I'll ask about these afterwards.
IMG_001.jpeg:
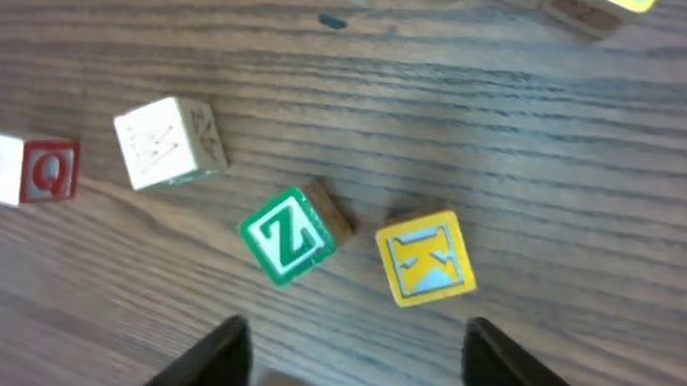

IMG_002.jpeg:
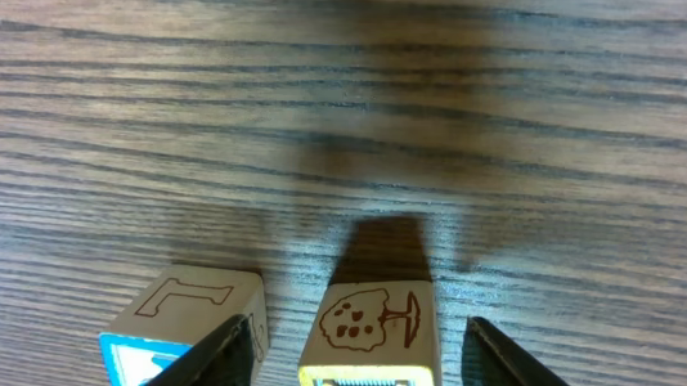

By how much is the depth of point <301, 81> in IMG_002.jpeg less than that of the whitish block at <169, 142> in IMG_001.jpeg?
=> 69mm
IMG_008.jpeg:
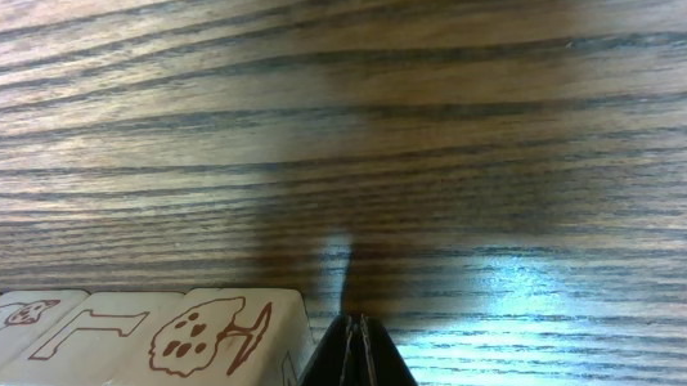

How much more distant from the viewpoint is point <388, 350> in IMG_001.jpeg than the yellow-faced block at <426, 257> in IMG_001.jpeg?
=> 38mm
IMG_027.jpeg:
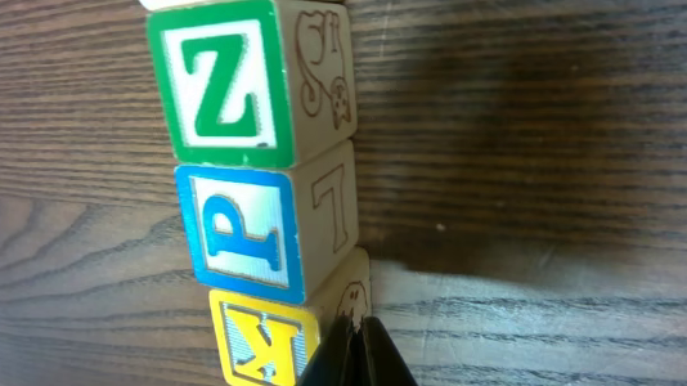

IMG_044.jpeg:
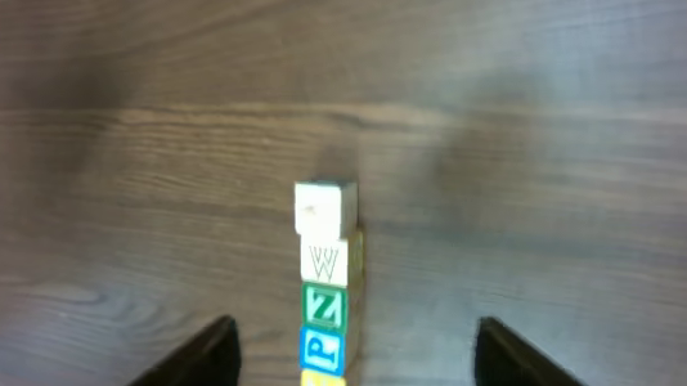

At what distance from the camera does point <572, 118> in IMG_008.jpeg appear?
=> 69mm
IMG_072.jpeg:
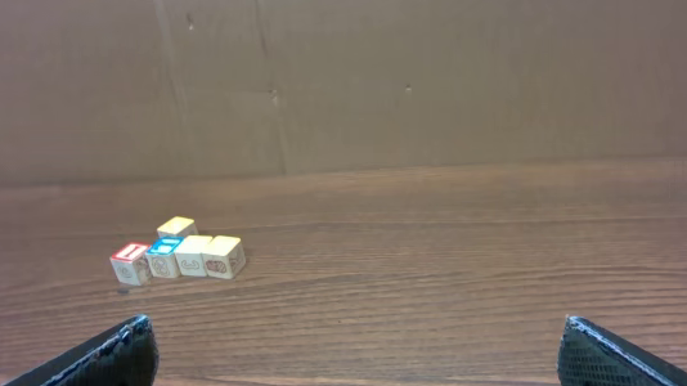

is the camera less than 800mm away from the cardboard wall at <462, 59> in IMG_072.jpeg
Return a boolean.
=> True
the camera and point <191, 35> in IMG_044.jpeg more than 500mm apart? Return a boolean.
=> False
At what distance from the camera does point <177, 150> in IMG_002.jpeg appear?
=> 111mm
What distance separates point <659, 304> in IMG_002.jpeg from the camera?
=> 102mm
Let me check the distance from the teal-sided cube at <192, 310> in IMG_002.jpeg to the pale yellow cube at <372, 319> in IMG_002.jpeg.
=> 45mm
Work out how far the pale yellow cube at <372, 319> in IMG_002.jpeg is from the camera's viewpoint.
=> 100mm
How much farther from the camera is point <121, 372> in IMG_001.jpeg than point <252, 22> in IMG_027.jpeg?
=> 145mm
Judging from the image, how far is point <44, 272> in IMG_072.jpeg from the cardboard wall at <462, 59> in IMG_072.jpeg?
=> 564mm
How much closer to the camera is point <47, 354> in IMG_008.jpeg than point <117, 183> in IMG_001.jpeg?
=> 116mm
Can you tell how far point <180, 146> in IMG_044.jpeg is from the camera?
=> 314mm
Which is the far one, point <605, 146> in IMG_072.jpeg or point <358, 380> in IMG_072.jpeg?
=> Point <605, 146> in IMG_072.jpeg
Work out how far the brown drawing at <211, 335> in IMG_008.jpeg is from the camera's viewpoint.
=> 86mm
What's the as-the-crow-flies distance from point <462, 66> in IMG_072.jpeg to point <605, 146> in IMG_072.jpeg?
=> 239mm
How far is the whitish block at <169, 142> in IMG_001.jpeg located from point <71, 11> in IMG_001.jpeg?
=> 102mm
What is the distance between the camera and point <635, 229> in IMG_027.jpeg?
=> 85mm
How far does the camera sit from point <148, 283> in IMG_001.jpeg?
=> 208mm
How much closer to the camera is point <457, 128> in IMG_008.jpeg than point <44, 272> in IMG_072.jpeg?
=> 399mm
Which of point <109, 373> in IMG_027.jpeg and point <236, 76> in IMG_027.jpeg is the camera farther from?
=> Point <109, 373> in IMG_027.jpeg
